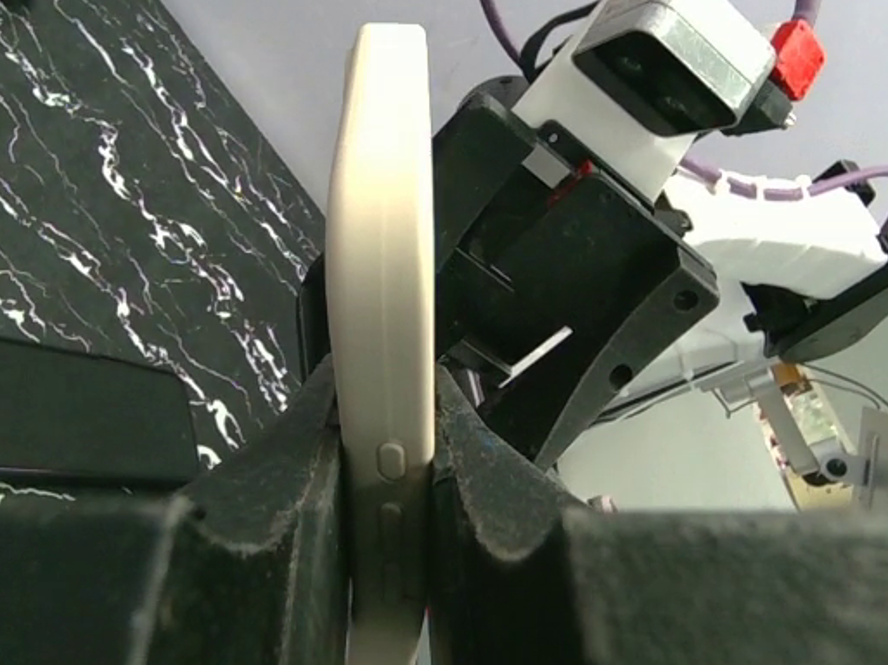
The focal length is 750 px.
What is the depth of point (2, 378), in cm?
37.7
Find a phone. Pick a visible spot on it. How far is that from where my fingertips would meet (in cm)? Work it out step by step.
Where the fingertips would meet: pixel (386, 366), depth ~ 14.9 cm
Phone: pixel (68, 416), depth ~ 40.1 cm
Forward = object depth - fingertip depth = 40.1 - 14.9 = 25.2 cm
Right of the fingertips ~ -17.5 cm
Down from the fingertips ~ 5.7 cm
Total distance = sqrt(forward**2 + right**2 + down**2) = sqrt(25.2**2 + (-17.5)**2 + 5.7**2) = 31.2 cm
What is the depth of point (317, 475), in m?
0.086
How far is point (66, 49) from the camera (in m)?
0.558
